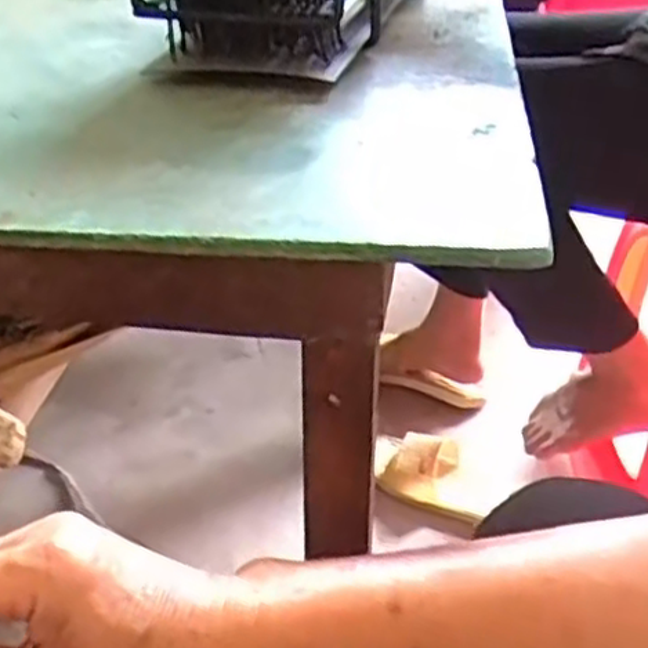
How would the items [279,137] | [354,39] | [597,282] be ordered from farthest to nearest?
[597,282] > [354,39] > [279,137]

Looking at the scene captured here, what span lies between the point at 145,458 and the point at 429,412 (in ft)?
1.391

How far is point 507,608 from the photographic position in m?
0.320

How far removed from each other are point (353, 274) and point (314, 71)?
0.244 m

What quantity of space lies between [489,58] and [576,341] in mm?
377

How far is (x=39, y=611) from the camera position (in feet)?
0.929

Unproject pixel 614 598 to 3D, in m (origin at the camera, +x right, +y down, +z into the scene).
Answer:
(0.104, 0.099, 0.320)

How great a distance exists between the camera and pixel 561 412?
101.8 cm

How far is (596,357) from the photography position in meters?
0.960

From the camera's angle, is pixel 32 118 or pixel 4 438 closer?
pixel 32 118

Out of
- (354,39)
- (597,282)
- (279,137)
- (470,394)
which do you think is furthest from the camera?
(470,394)

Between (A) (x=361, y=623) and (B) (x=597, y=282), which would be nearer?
(A) (x=361, y=623)

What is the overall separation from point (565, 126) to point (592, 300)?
197mm

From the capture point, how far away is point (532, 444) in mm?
1034

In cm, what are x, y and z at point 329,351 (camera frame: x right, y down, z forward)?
(0.3, 1.4, 45.2)

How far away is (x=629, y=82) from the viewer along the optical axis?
2.340ft

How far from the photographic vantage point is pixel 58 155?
0.514 meters

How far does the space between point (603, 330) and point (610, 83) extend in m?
0.281

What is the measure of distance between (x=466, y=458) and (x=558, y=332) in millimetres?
226

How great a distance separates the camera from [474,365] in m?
1.249

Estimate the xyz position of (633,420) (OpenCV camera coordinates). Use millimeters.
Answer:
(338, 105, 962)

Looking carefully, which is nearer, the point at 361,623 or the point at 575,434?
the point at 361,623

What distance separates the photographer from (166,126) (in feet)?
1.807
